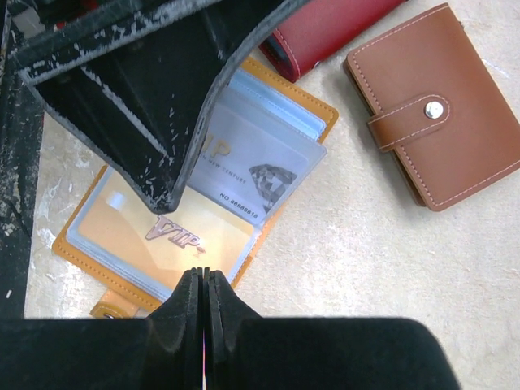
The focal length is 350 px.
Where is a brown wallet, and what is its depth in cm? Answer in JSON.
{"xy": [443, 122], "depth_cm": 19.4}
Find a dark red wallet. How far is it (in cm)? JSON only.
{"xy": [323, 26], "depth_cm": 20.1}
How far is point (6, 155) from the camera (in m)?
0.227
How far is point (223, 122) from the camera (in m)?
0.201
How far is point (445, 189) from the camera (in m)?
0.196
